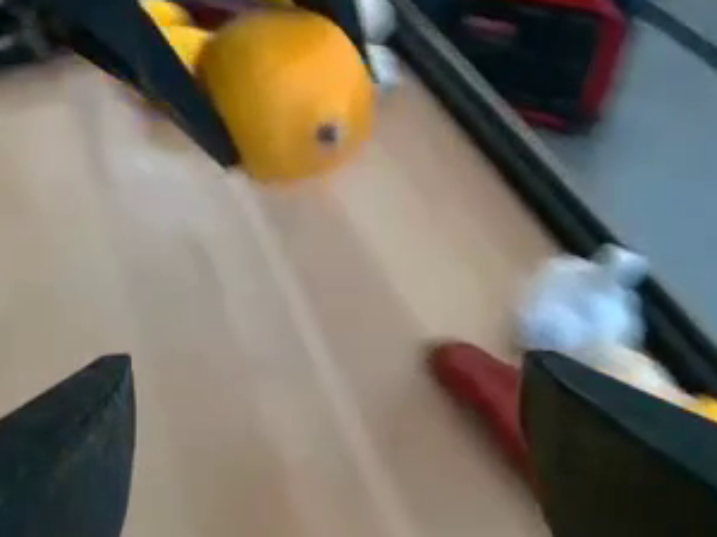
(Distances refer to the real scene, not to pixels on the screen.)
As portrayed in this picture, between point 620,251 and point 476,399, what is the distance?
94 millimetres

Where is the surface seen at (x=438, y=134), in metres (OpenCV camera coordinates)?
(0.051, -0.089, 0.529)

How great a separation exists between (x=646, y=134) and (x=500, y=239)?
60.10 inches

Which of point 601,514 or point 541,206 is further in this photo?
point 541,206

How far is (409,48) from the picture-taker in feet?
1.881

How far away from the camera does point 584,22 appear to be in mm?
1593

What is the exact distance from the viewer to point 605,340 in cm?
39.0

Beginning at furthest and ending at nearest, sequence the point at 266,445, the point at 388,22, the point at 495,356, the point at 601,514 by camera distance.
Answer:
the point at 388,22 → the point at 495,356 → the point at 266,445 → the point at 601,514

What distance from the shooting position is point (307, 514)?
1.177ft

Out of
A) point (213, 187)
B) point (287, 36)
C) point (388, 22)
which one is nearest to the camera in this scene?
point (287, 36)

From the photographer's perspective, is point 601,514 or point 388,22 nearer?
point 601,514

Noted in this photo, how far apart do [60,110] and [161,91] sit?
0.360 meters

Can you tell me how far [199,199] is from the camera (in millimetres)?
489

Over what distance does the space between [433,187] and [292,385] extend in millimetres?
166

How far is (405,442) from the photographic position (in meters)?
0.384

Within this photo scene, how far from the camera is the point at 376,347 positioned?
41.8 centimetres

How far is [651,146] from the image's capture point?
72.09 inches

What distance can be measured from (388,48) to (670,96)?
154.0 cm

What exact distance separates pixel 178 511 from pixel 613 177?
1574 mm

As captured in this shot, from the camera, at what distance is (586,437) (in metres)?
0.092

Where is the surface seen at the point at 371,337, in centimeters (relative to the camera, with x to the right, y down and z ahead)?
(0.5, 3.7, 42.3)

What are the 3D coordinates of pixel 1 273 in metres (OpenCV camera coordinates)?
(-0.217, 0.003, 0.446)

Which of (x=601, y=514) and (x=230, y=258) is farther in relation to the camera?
(x=230, y=258)
